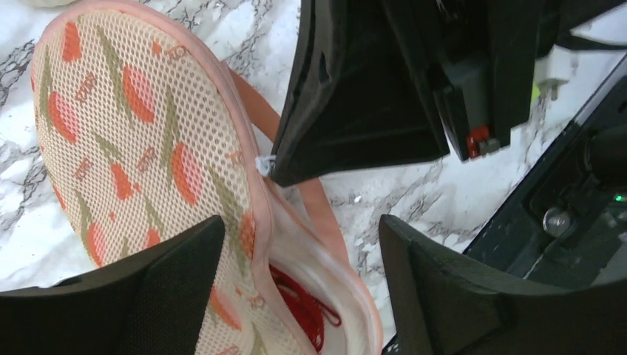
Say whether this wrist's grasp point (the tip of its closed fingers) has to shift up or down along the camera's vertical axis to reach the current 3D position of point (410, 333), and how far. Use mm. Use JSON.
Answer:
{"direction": "down", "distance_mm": 32}

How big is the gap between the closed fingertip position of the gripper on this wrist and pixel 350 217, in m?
0.141

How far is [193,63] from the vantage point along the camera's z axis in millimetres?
140

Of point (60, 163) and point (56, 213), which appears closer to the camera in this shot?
point (60, 163)

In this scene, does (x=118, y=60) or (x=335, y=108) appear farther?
(x=118, y=60)

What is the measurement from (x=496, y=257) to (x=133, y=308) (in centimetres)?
32.4

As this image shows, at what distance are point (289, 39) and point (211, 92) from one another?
165 millimetres

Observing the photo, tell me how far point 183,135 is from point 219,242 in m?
0.054

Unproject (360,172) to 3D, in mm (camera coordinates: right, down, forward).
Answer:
(39, -8, 287)

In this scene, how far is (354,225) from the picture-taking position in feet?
0.935

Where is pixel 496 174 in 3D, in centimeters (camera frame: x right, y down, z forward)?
(17.6, -0.7, 31.2)

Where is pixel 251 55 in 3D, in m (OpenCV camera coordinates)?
(-0.056, -0.107, 0.273)

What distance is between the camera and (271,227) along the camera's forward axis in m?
0.148

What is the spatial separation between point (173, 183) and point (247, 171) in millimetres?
47

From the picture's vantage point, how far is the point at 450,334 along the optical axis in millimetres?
74

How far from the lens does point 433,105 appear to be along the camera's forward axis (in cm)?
9.9

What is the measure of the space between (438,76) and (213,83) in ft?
0.311

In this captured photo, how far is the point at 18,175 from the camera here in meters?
0.239

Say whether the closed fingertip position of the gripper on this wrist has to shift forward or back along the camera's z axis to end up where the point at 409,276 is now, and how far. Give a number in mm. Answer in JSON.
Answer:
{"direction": "back", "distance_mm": 45}

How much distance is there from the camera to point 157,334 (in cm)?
8.5

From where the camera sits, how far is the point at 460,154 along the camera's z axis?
114 millimetres

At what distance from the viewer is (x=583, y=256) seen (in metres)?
0.323

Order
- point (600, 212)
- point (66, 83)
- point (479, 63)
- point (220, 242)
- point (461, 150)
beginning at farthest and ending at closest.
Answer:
point (600, 212) → point (66, 83) → point (220, 242) → point (461, 150) → point (479, 63)

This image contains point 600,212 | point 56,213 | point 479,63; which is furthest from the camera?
point 600,212

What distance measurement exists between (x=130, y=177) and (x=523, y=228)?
1.119 ft

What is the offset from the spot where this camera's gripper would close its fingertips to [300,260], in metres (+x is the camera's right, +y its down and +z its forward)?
(-0.001, 0.023, 0.018)

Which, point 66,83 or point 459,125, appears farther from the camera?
point 66,83
